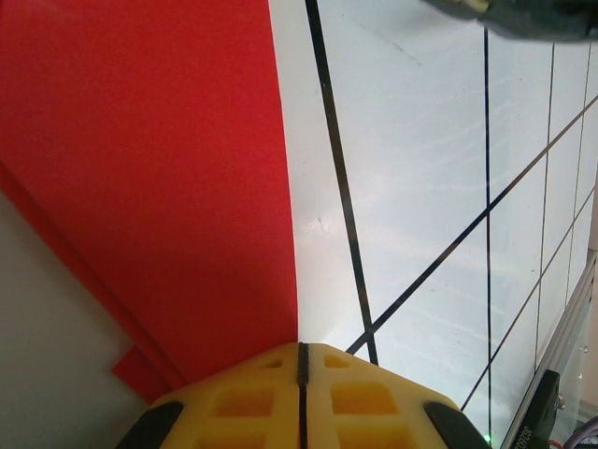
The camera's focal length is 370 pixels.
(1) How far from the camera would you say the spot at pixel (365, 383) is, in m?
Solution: Roughly 0.070 metres.
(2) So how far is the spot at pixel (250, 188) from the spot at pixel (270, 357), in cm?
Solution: Straight line: 3.7 centimetres.
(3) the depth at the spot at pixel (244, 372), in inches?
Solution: The depth is 2.9 inches.
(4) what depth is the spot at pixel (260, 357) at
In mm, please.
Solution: About 81 millimetres.
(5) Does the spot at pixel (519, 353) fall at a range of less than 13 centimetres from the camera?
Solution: no
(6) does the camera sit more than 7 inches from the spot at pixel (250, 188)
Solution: no
